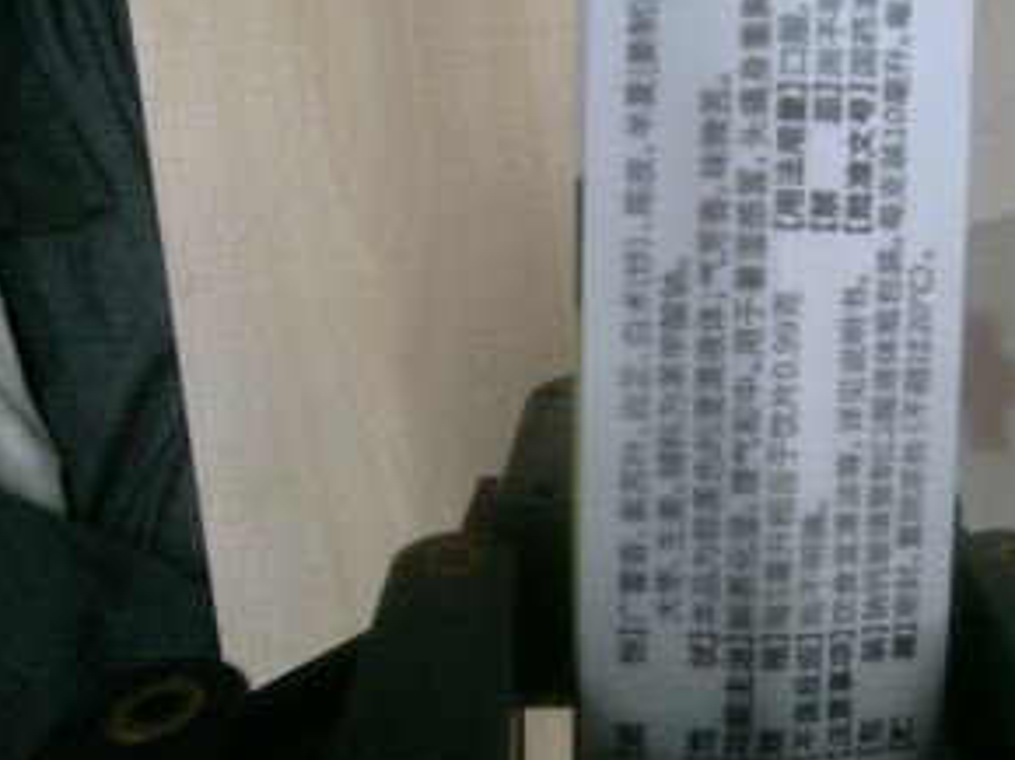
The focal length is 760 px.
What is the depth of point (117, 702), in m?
0.060
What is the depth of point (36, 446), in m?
0.274
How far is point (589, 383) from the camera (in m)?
0.065
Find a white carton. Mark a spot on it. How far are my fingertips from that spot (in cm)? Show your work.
Where the fingertips would meet: pixel (681, 425), depth ≈ 11.2 cm
White carton: pixel (775, 383), depth ≈ 6.5 cm
Forward = object depth − fingertip depth = 6.5 − 11.2 = -4.7 cm
Right of the fingertips ≈ 0.4 cm
Down from the fingertips ≈ -0.6 cm
Total distance = √(forward² + right² + down²) = √((-4.7)² + 0.4² + (-0.6)²) = 4.8 cm
